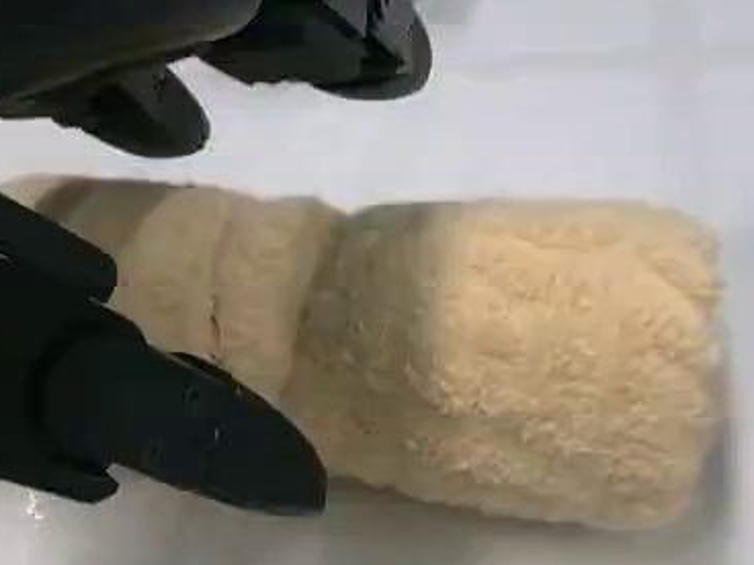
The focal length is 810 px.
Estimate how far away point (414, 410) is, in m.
0.145
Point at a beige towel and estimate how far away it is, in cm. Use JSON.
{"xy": [498, 359], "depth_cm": 13.9}
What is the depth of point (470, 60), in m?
0.291
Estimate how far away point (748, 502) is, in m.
0.155
